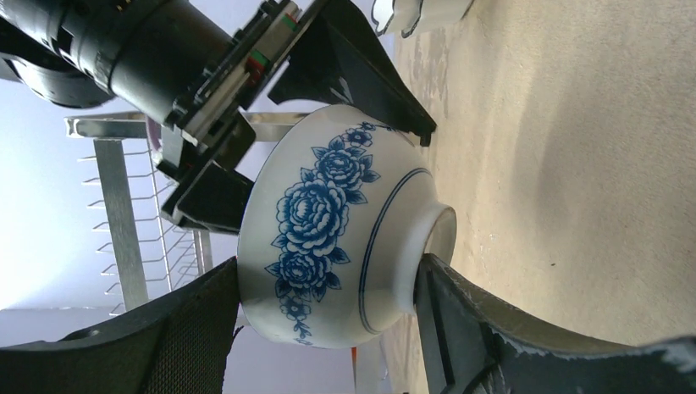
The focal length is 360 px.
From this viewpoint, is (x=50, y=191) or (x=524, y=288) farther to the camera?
(x=50, y=191)

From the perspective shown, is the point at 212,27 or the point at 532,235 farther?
the point at 532,235

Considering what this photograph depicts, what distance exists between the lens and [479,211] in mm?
274

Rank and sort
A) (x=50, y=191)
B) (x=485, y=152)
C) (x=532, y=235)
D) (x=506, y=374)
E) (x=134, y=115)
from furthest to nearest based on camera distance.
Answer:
(x=50, y=191)
(x=134, y=115)
(x=485, y=152)
(x=532, y=235)
(x=506, y=374)

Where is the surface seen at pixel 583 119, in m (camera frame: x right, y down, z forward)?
(0.106, -0.034, 0.160)

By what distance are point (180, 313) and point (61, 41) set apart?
14.0cm

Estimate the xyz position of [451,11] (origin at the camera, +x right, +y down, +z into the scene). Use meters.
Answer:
(0.082, -0.145, 0.283)

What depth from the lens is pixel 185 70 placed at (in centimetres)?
15.9

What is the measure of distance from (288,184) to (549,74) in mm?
148

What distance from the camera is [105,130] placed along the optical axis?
0.40 meters

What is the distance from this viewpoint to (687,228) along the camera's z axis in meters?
0.11

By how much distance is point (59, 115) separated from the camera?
723 millimetres

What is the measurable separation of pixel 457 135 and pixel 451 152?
20 mm

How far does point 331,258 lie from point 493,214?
0.16 metres

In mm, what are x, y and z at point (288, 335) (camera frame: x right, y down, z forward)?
(-23, 54, 141)

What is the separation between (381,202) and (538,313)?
5.03 inches

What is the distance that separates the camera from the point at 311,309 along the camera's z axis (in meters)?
0.13

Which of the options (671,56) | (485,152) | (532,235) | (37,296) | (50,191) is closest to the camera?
(671,56)

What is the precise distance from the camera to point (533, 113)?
0.655 ft

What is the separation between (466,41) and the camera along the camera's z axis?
0.976 ft

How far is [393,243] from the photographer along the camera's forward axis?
13.3cm

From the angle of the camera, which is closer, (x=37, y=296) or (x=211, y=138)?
(x=211, y=138)

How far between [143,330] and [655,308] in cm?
15.8
